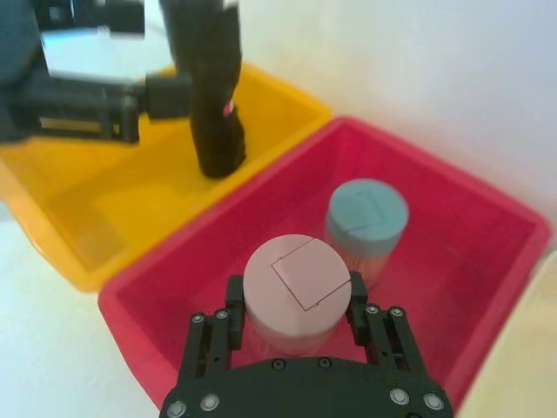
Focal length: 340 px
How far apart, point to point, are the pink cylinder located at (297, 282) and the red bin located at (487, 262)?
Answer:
20.4 cm
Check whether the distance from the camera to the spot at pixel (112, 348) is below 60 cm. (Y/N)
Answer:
Y
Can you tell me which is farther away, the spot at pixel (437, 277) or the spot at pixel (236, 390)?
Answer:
The spot at pixel (437, 277)
